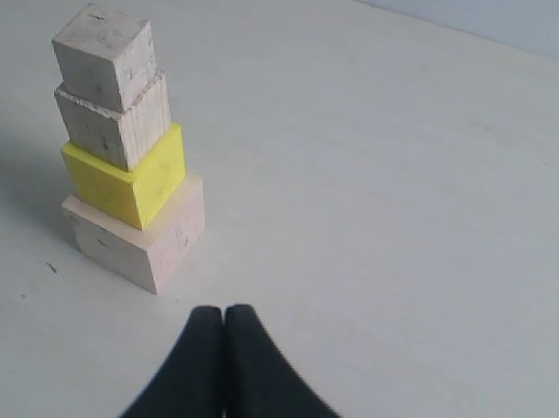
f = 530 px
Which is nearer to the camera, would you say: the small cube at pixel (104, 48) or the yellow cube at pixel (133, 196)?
It looks like the small cube is nearer.

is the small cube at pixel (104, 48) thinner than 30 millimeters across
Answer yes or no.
No.

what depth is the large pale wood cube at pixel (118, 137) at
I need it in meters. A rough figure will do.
The depth is 0.32 meters.

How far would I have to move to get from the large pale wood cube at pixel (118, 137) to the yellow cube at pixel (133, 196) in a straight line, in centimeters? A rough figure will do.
It's about 5 centimeters.

